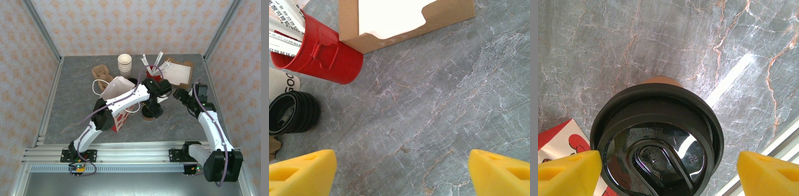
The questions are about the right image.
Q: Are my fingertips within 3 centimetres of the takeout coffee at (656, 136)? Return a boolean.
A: true
